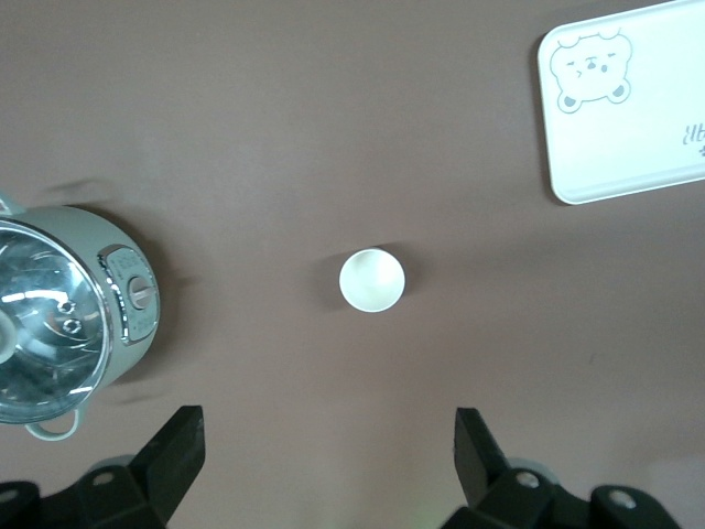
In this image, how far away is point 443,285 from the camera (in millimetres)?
595

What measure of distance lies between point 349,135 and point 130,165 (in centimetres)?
29.5

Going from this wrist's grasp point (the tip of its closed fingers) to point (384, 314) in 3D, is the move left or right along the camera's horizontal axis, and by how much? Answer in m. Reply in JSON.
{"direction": "right", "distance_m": 0.051}

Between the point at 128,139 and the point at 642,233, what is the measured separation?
0.702m

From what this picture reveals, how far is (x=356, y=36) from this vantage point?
531 millimetres

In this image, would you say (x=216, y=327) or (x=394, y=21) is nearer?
(x=394, y=21)

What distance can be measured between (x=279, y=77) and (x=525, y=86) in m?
0.315

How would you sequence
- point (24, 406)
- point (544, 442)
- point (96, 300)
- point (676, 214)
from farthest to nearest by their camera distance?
point (544, 442), point (676, 214), point (24, 406), point (96, 300)

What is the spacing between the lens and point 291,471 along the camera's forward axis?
0.657 m

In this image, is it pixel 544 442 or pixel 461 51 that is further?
pixel 544 442

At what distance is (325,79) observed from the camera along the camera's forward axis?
54.2 centimetres

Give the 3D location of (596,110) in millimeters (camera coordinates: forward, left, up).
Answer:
(544, -309, 204)

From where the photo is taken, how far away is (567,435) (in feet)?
2.102

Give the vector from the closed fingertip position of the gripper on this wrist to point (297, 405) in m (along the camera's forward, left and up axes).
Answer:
(0.470, 0.076, -0.140)

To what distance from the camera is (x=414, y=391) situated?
2.061ft

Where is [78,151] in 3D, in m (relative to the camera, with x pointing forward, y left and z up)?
(0.562, 0.368, 0.157)

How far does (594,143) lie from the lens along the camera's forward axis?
0.553 metres

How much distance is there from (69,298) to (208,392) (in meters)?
0.229

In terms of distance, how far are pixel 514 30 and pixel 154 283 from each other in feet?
1.840

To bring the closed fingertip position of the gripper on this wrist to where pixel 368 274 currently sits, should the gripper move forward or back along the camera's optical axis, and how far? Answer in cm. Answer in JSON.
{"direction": "forward", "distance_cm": 41.8}

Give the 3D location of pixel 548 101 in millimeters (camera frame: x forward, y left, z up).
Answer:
(542, -245, 214)

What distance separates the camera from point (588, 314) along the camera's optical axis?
1.975ft

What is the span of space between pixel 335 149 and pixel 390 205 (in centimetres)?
10.3

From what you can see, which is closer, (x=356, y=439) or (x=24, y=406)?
(x=24, y=406)

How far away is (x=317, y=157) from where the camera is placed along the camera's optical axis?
0.561m

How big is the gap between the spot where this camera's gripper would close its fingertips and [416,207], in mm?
444

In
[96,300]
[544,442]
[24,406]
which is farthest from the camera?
[544,442]
